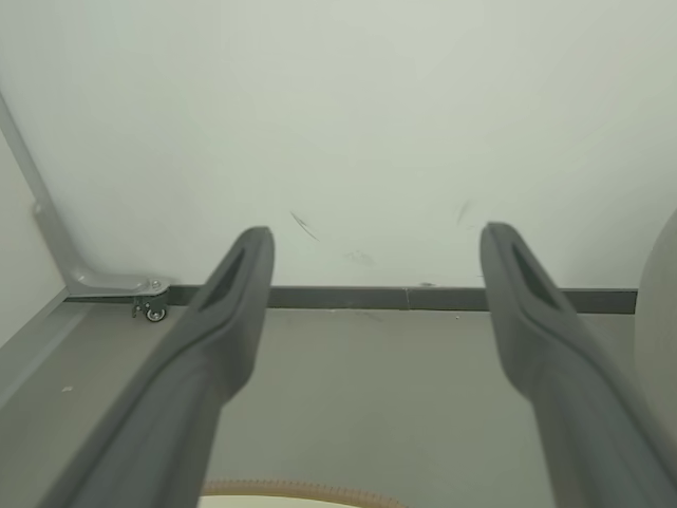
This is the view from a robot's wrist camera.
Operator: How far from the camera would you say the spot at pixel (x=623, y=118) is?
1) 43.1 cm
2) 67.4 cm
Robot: 2) 67.4 cm
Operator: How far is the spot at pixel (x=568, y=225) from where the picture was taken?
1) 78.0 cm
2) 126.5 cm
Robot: 1) 78.0 cm
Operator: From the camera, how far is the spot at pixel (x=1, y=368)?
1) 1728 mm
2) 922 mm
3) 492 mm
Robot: 2) 922 mm
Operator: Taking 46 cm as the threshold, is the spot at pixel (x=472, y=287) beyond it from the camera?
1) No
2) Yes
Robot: 2) Yes
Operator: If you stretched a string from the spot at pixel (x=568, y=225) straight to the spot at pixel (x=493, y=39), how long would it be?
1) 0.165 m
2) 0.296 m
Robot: 2) 0.296 m
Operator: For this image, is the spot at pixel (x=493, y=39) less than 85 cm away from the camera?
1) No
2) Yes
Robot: 2) Yes
